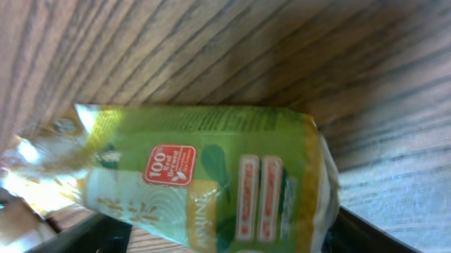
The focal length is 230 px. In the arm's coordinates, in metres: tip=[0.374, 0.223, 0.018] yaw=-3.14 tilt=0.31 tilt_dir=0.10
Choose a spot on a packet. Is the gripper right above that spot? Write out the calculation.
Packet: at (213, 175)
Spot straight below the gripper: (239, 171)
Offset right in the picture ~ 0.003 m
Offset up in the picture ~ 0.030 m
Picture right, in the arm's axes = (cos(yaw), sin(yaw)) = (cos(-3.14), sin(-3.14)) = (-1.000, -0.002)
Picture up, in the arm's axes = (-sin(yaw), cos(yaw)) = (0.002, -1.000)
Move = offset right * picture right + offset up * picture up = 0.003 * (-1.000, -0.002) + 0.030 * (0.002, -1.000) = (-0.003, -0.030) m
New position = tip + move = (0.374, 0.223) + (-0.003, -0.030) = (0.371, 0.193) m
Distance to move = sqrt((-0.003)**2 + (-0.030)**2) = 0.030 m
Lined up (within 0.02 m)? 0.030 >= 0.02, so no
